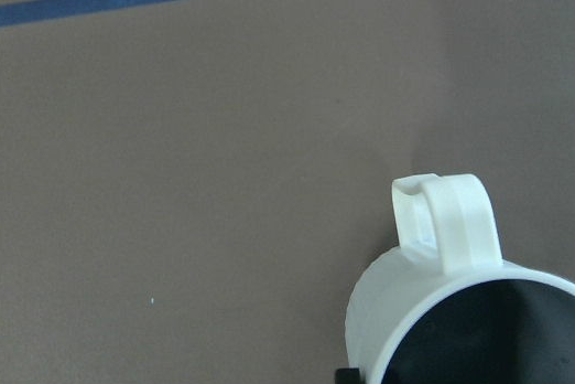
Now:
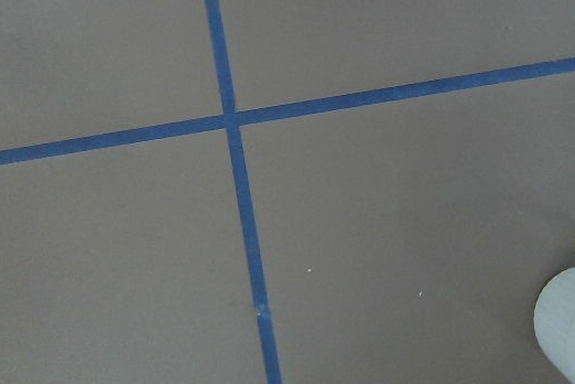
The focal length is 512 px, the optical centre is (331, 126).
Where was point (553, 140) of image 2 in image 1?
[356, 73]
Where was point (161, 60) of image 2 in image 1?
out of view
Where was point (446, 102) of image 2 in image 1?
[194, 13]
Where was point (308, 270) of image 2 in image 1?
out of view
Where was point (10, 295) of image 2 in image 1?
out of view
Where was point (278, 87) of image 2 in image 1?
out of view
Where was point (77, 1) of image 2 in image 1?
out of view
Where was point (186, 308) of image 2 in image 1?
out of view
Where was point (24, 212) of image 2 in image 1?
out of view
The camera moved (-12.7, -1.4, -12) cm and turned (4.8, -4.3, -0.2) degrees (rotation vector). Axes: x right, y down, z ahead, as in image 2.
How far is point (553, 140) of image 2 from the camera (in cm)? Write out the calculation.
In image 1: (356, 73)
Lens distortion: small
With the camera's turn undone = (356, 73) rotated by (-4.8, 4.3, 0.2) degrees = (395, 116)
Shift in x = 395 - 553 = -158 px
Pixels from centre = 395 - 331 = 64 px
Depth = (focal length × move right - pixels from centre × move ahead) / shift = (512 × (-12.7) - 64 × (-12)) / (-158) = (-6502.4 - (-768)) / (-158) = -5734.4 / (-158) = 36.3 cm
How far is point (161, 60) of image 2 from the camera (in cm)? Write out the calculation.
In image 1: out of view, so can't triangulate
Depth ≈ 36.5 cm
